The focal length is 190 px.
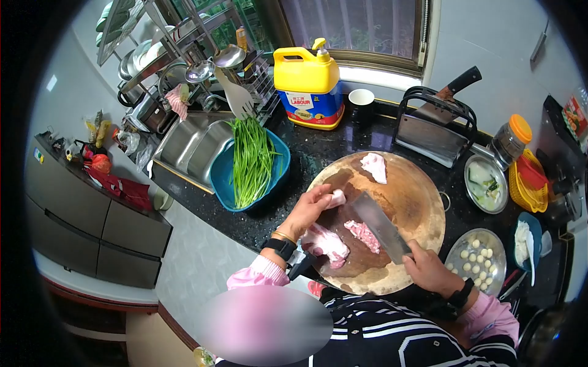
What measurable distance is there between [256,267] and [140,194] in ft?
6.121

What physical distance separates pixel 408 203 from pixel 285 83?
0.482m

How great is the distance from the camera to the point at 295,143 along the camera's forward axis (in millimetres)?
646

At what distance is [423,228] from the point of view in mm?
403

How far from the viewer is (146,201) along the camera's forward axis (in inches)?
53.13

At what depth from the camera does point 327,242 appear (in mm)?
413

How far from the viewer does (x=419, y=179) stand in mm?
456

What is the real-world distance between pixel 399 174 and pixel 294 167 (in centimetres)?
33.0

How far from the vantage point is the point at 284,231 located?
1.114 ft

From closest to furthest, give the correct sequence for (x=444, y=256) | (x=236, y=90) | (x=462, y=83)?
(x=462, y=83) < (x=444, y=256) < (x=236, y=90)

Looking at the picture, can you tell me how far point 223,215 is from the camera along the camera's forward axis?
1.917 feet

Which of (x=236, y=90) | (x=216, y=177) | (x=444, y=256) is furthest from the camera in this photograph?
(x=216, y=177)

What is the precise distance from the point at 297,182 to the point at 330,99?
27.2cm

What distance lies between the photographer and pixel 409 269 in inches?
11.69

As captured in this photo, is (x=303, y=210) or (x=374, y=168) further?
(x=374, y=168)

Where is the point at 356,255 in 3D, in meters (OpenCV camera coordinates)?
(0.102, 0.176, 0.414)

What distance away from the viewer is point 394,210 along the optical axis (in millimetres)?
442

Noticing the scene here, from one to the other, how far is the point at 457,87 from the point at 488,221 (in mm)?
405

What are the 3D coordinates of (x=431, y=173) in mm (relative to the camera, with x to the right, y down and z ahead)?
(377, -25, 517)

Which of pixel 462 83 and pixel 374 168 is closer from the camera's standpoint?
pixel 462 83

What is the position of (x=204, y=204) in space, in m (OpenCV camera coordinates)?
(-0.410, 0.088, 0.625)

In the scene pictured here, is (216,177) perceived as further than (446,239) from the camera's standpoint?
Yes

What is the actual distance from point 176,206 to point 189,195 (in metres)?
1.470
